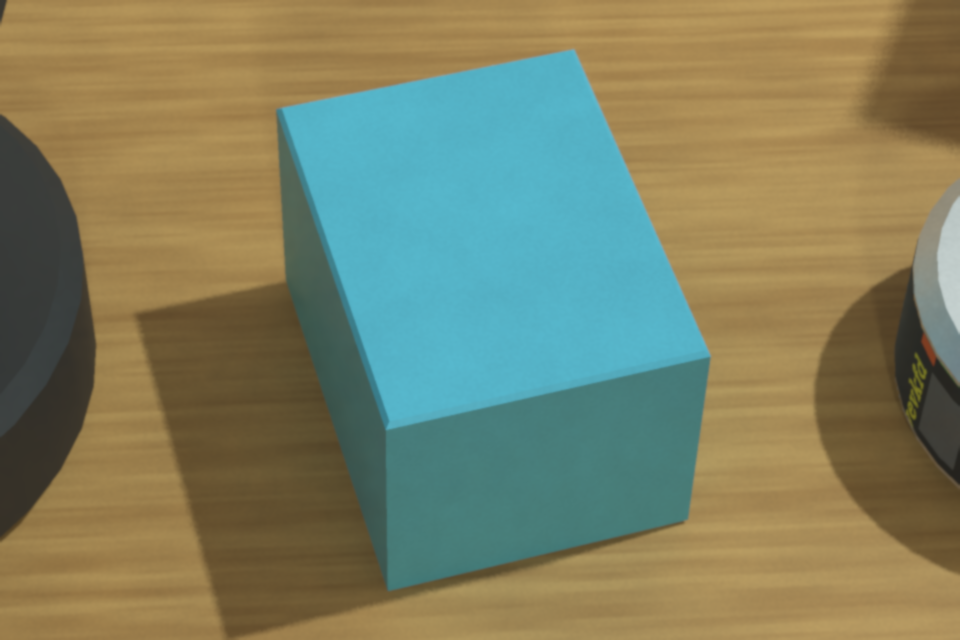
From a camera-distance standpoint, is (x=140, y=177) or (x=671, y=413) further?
(x=140, y=177)

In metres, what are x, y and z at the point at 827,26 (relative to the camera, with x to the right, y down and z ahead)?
(0.078, -0.066, 0.606)

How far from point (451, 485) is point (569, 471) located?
0.075 feet

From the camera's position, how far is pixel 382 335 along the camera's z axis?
48.0 cm

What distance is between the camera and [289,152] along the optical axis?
1.674ft

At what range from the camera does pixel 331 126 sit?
1.679ft

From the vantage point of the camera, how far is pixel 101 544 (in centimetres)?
51.4

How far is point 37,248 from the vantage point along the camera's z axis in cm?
51.5

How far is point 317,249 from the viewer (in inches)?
19.75

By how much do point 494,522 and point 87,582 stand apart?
78 millimetres

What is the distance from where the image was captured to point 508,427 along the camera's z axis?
478mm

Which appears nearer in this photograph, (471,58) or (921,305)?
(921,305)

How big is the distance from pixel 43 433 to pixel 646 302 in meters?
0.116

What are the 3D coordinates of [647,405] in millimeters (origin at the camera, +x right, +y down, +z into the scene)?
(30, 15, 486)

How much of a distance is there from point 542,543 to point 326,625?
0.143ft

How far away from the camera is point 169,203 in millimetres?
569

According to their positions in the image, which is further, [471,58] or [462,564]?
[471,58]
